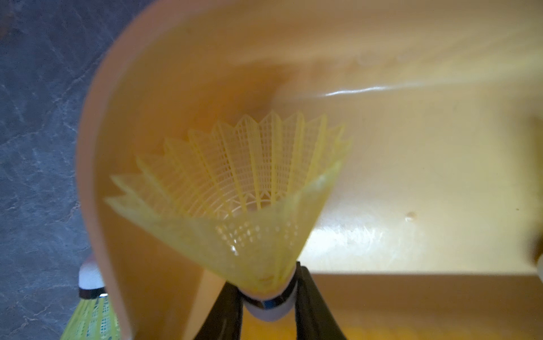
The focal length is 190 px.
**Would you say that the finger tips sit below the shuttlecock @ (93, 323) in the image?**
No

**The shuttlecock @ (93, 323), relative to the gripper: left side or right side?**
Left

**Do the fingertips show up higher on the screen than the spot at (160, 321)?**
Yes

